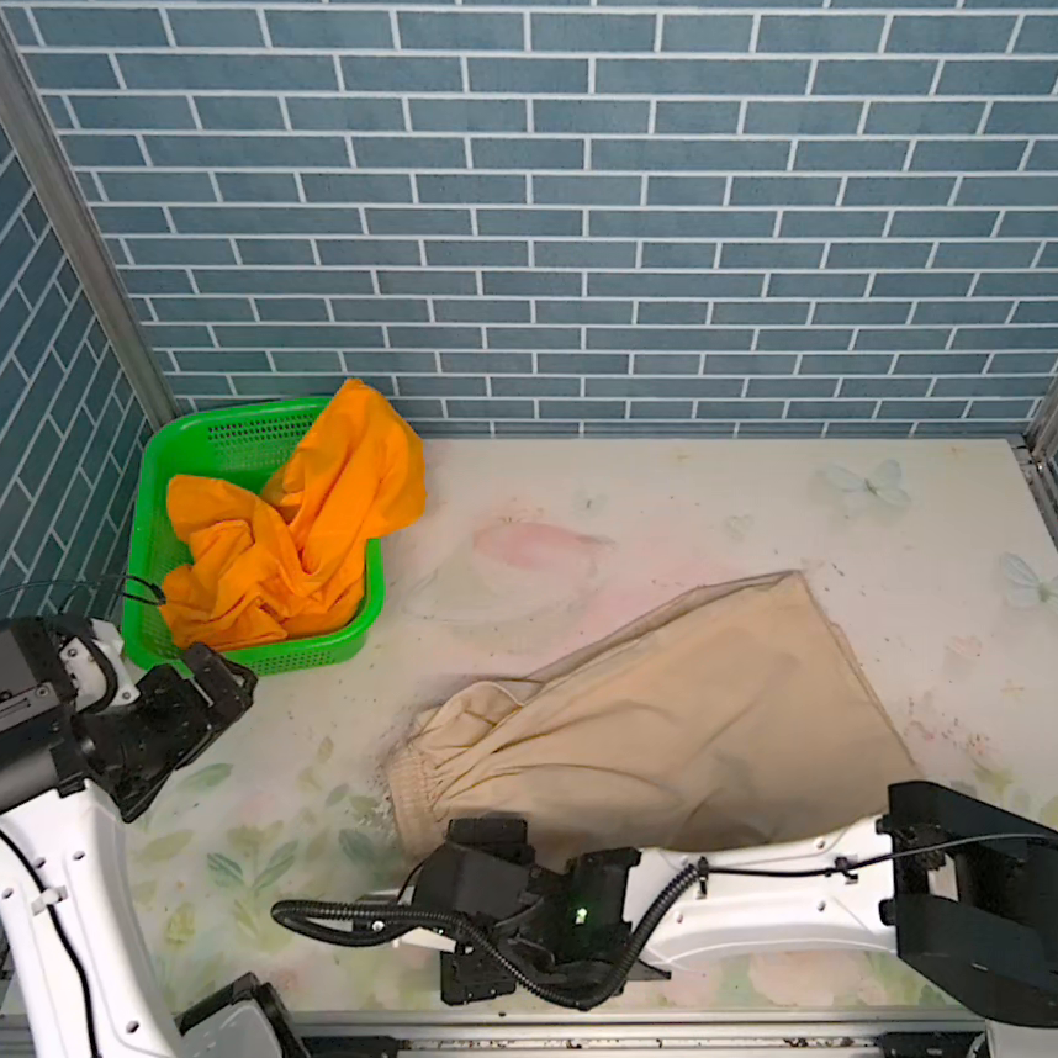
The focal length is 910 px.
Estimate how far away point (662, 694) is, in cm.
97.8
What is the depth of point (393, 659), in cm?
102.9
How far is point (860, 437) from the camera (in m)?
1.263
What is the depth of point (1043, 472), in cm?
128.0
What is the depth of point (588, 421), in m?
1.283
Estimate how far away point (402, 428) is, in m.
1.083
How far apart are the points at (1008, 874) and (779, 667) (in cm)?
53.9
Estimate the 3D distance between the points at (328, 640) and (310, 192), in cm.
49.5
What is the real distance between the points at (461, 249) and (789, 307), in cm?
40.6
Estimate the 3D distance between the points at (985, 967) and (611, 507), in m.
0.787
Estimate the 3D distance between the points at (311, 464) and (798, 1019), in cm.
74.6
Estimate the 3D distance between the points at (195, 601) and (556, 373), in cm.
52.5
